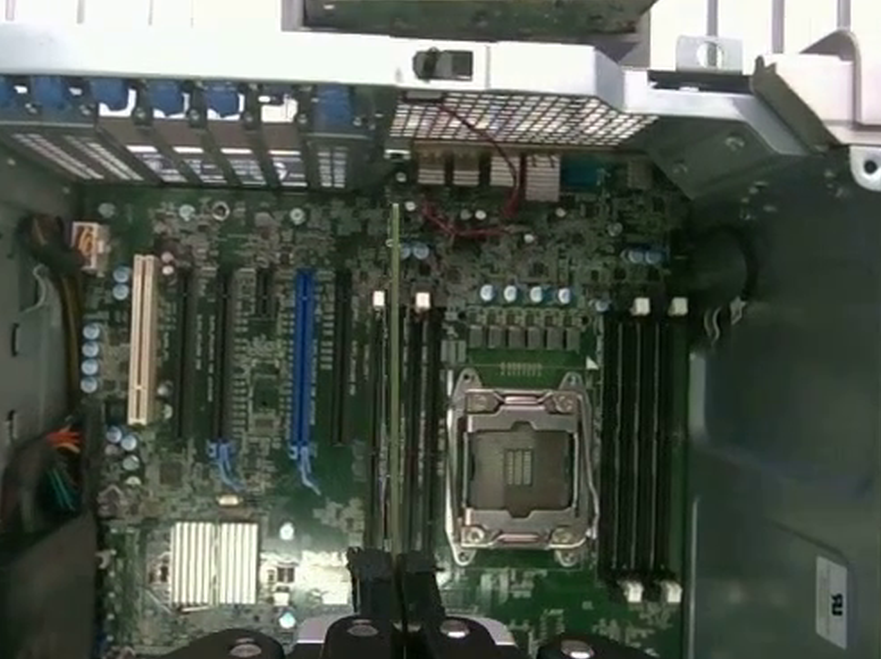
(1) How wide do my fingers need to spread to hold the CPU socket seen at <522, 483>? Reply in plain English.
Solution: The physical width of the CPU socket seen at <522, 483> comes out to 7.7cm.
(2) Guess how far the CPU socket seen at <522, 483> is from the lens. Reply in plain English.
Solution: The CPU socket seen at <522, 483> appears at a camera distance of 37.1cm.
